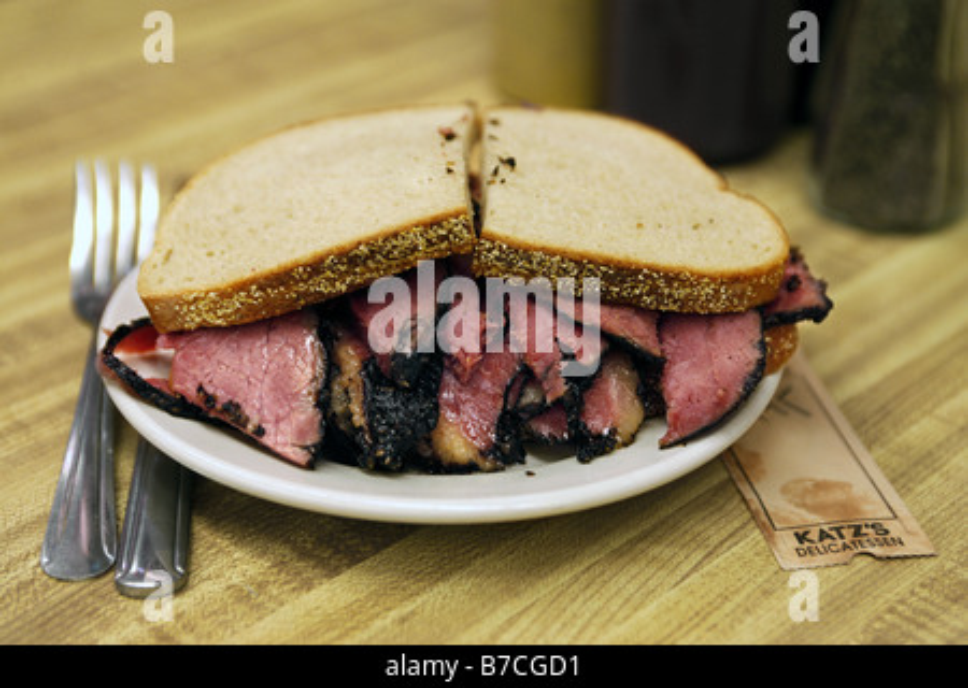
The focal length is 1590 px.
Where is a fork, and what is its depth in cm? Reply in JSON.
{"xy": [93, 413], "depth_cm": 45.3}
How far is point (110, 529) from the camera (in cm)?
42.1
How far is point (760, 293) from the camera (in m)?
0.444
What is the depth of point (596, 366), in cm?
42.1
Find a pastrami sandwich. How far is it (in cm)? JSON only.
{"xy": [420, 274], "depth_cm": 43.8}
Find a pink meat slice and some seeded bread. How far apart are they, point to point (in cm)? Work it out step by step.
Pink meat slice: at (257, 379), depth ≈ 42.2 cm
Seeded bread: at (310, 218), depth ≈ 44.9 cm
Offset across the image ≈ 4.6 cm
Depth offset = 44.9 - 42.2 = 2.7 cm
Total distance = √(offset across the image² + depth offset²) = √(4.6² + 2.7²) = 5.3 cm
